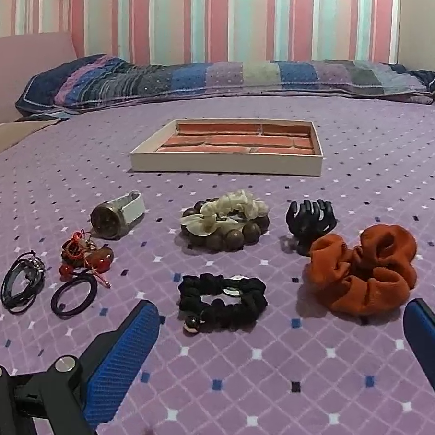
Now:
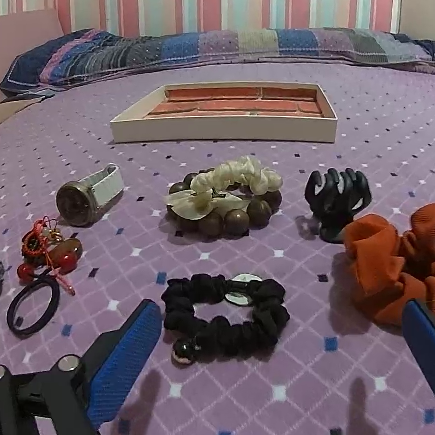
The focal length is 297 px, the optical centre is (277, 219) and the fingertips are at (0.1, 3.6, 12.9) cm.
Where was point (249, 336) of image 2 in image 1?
[238, 312]
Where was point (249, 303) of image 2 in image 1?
[240, 295]
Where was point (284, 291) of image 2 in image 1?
[264, 286]
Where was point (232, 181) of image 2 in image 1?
[232, 208]
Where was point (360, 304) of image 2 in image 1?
[319, 297]
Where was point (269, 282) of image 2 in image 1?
[253, 280]
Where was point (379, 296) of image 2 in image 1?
[330, 290]
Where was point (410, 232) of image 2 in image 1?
[359, 247]
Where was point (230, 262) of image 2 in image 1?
[228, 268]
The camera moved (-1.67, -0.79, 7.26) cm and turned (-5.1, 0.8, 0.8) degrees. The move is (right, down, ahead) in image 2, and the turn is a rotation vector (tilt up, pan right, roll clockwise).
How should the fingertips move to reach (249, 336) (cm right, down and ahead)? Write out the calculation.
Match in image 1: (238, 312)
Lens distortion: small
Without the rotation = (238, 312) rotated by (5.1, -0.8, -0.8) degrees = (236, 284)
Disparity in y = 284 - 336 = -52 px
Pixels from centre = 284 - 219 = 65 px
Depth = (focal length * move down - pixels from centre * move ahead) / disparity = (297 * (-0.79) - 65 * 7.26) / (-52) = (-234.63 - 471.9) / (-52) = -706.53 / (-52) = 13.6 cm
Right of the camera: about -1.3 cm
Down from the camera: about 5.7 cm
From the fingertips = (right, down, depth) - fingertips = (-1.3, 5.7, 13.6) - (0.1, 3.6, 12.9) = (-1.4, 2.1, 0.7) cm
Between the fingers? no
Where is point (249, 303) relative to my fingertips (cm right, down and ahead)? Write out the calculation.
Match in image 1: (240, 295)
Lens distortion: small
Without the rotation = (240, 295) rotated by (5.1, -0.8, -0.8) degrees = (237, 268)
Disparity in y = 268 - 303 = -35 px
Pixels from centre = 268 - 219 = 49 px
Depth = (focal length * move down - pixels from centre * move ahead) / disparity = (297 * (-0.79) - 49 * 7.26) / (-35) = (-234.63 - 355.74) / (-35) = -590.37 / (-35) = 16.9 cm
Right of the camera = (x - centre x) * depth / focal length = (249 - 277) * 16.9 / 297 = -1.6 cm
Down from the camera = (y - centre y) * depth / focal length = (303 - 219) * 16.9 / 297 = 4.8 cm
From the fingertips = (right, down, depth) - fingertips = (-1.6, 4.8, 16.9) - (0.1, 3.6, 12.9) = (-1.7, 1.2, 4.0) cm
Between the fingers? no
